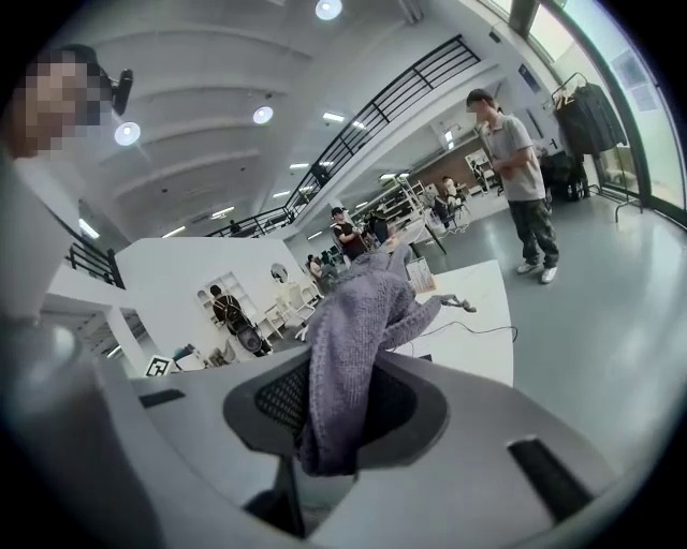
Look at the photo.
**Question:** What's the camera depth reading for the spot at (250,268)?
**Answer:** 367 cm.

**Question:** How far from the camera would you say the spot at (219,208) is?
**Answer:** 660 cm.

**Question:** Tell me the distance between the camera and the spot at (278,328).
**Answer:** 366 cm.

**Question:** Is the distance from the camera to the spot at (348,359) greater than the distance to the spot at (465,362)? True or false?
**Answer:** False.

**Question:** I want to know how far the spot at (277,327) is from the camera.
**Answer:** 355 cm.

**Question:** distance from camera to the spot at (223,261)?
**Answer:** 329 cm.

